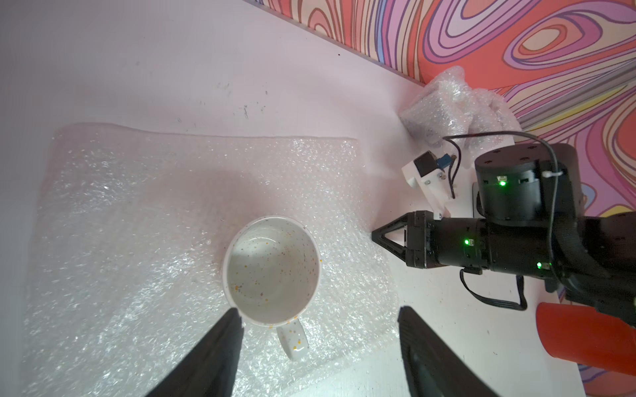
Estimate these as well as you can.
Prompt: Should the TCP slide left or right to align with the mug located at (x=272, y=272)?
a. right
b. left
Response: b. left

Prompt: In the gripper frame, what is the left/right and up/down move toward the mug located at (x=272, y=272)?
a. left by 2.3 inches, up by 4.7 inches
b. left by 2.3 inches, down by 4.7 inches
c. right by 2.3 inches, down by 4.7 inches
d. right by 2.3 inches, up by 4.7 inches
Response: b. left by 2.3 inches, down by 4.7 inches

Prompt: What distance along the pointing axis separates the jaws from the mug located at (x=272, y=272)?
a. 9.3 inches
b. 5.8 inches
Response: b. 5.8 inches

